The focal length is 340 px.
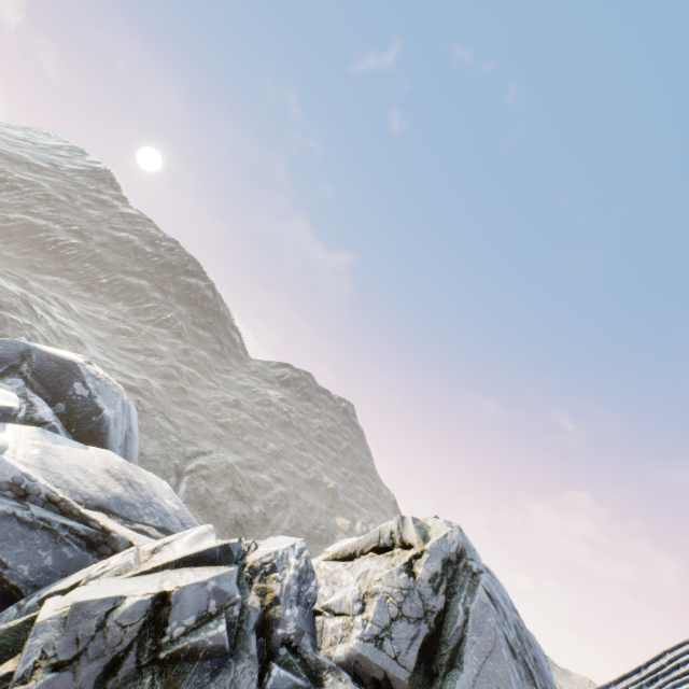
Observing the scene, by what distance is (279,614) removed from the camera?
6.23 m

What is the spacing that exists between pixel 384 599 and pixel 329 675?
139 cm

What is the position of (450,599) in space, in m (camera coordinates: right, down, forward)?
(1.99, 4.77, 6.45)

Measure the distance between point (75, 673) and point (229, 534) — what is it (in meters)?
30.1

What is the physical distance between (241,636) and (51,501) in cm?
600

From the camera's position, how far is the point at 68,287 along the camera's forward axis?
6259 cm

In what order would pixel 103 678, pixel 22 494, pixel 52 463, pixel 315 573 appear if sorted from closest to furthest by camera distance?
pixel 103 678 < pixel 315 573 < pixel 22 494 < pixel 52 463

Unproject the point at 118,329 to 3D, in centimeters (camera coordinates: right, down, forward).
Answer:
(-3787, -244, 5784)

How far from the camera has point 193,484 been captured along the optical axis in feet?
107

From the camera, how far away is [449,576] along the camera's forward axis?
676 cm

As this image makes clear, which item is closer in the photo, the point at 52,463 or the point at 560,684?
the point at 52,463

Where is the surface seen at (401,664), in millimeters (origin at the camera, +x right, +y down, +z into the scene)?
(902, 5113, 5500)

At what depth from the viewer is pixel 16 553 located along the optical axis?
7.17m

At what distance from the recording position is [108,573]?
6734 mm

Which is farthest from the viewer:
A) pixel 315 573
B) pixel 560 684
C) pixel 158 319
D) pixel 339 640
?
pixel 158 319

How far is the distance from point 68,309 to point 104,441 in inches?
1794

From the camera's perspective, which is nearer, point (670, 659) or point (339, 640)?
point (339, 640)

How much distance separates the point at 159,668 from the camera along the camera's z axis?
17.1 feet

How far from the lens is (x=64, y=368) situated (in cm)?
1694

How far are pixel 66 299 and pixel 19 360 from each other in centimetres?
5174

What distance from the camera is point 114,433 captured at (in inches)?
683

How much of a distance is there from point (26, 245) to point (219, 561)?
3175 inches

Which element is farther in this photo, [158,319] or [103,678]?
[158,319]
